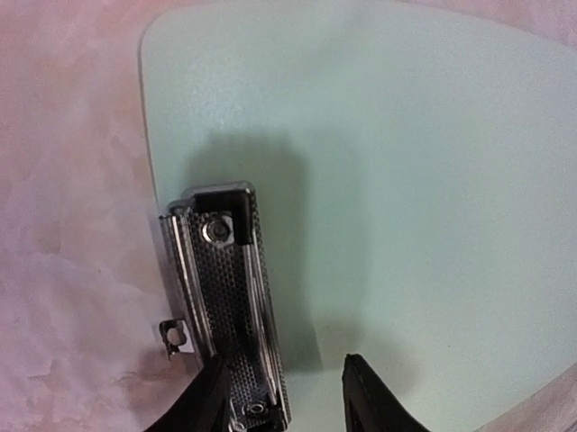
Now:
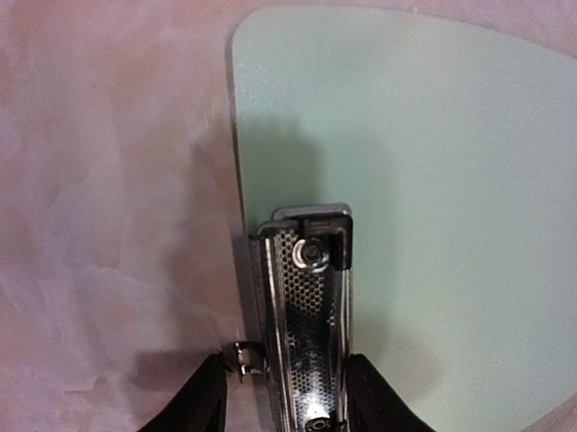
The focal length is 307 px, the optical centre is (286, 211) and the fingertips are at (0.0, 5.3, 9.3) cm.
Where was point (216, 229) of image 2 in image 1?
[136, 214]
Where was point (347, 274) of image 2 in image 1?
[255, 249]
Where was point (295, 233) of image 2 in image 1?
[196, 211]
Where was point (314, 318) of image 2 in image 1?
[228, 294]
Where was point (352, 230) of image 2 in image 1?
[251, 206]
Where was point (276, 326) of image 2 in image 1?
[191, 301]
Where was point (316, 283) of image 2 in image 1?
[227, 259]
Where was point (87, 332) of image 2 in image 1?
[39, 316]
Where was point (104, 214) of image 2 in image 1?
[46, 206]
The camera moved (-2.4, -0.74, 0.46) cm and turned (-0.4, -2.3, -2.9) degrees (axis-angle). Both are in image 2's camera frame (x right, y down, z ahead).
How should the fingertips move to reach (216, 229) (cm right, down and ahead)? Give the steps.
Match in image 1: (136, 214)
Lens distortion: too large to triangulate
Estimated depth ≈ 8.6 cm
Right of the camera = (x − centre x) × depth / focal length = (216 − 286) × 8.6 / 307 = -2.0 cm
Down from the camera = (y − centre y) × depth / focal length = (229 − 211) × 8.6 / 307 = 0.5 cm
From the fingertips = (right, down, depth) − fingertips = (-2.0, 0.5, 8.6) − (0.0, 5.3, 9.3) = (-2.0, -4.8, -0.7) cm
Would closing now pinch that exact spot? no
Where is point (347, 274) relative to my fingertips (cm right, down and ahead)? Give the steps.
Match in image 1: (255, 249)
Lens distortion: small
With the camera's turn undone = (255, 249) rotated by (0.4, 2.3, 2.9) degrees = (266, 245)
Shift in x = 266 − 347 = -81 px
Pixels from centre = 266 − 286 = -20 px
Depth = (focal length × move right − pixels from centre × move ahead) / shift = (307 × (-2.4) − (-20) × 0.46) / (-81) = (-736.8 − (-9.2)) / (-81) = -727.6 / (-81) = 9.0 cm
Right of the camera = (x − centre x) × depth / focal length = (347 − 286) × 9.0 / 307 = 1.8 cm
Down from the camera = (y − centre y) × depth / focal length = (274 − 211) × 9.0 / 307 = 1.8 cm
From the fingertips = (right, down, depth) − fingertips = (1.8, 1.8, 9.0) − (0.0, 5.3, 9.3) = (1.8, -3.5, -0.3) cm
Would closing now pinch that exact spot? no
